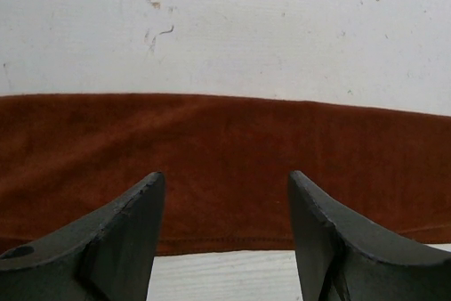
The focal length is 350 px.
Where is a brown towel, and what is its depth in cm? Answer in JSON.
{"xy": [437, 178], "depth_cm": 40.3}
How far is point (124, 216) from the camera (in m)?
0.095
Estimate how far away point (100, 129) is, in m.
0.304
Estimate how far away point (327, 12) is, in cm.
39.5
